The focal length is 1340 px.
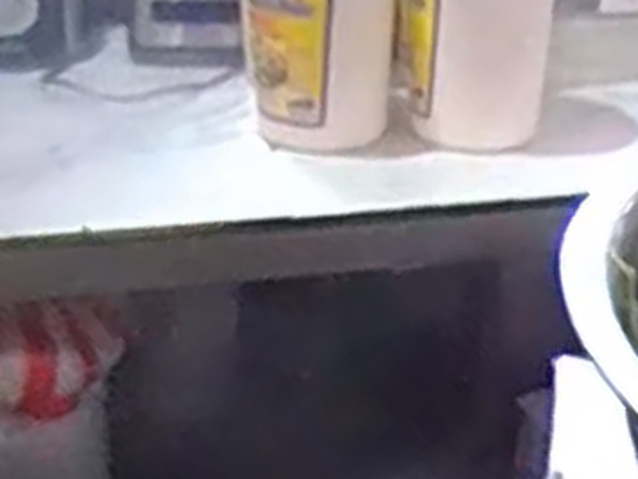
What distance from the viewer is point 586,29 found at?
165.7 centimetres

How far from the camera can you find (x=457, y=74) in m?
1.470

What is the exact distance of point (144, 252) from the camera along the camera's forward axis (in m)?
1.251

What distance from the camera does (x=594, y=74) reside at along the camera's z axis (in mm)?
1660

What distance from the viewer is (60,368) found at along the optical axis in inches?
67.56

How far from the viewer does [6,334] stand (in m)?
1.657

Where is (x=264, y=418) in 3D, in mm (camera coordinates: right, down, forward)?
(-68, 234, 1810)

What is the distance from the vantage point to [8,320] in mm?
1621

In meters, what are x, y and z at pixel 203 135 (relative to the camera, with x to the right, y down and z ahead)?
(-0.120, -0.111, 1.461)

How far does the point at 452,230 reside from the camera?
1330 millimetres

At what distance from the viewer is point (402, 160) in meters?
1.457
